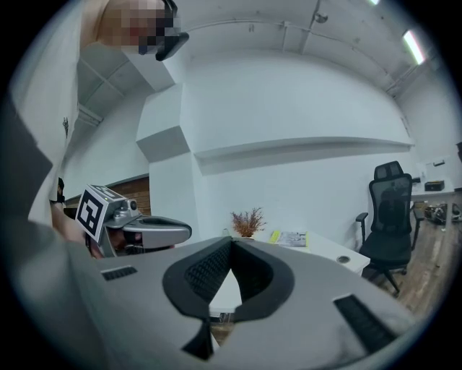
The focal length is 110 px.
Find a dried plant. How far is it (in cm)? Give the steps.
Pixel: (246, 224)
Opposite edges: (233, 226), (262, 220)
Apparent size = √((262 − 233)² + (226 − 220)²) = 30 px
True size ≈ 20.3 cm
Depth = focal length × true size ÷ apparent size = 110 × 20.3 ÷ 30 = 74.4 cm
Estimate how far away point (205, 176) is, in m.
0.892
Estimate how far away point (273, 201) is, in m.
0.827
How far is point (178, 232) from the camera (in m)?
0.148
